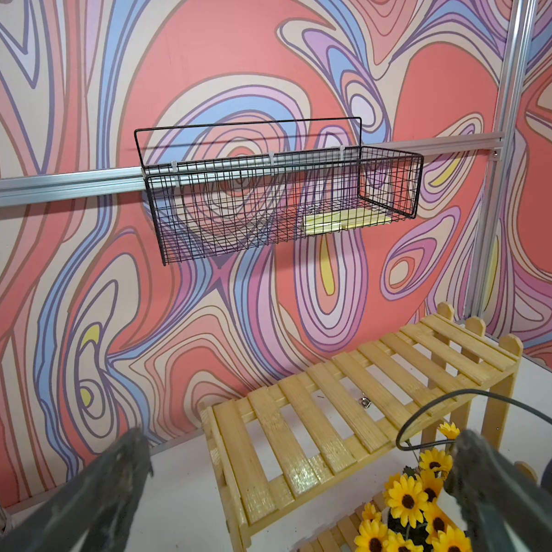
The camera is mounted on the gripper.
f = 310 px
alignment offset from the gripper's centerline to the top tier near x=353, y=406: right: 1.9 in, then down: 4.9 in
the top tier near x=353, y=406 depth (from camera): 10.3 in
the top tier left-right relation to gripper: right
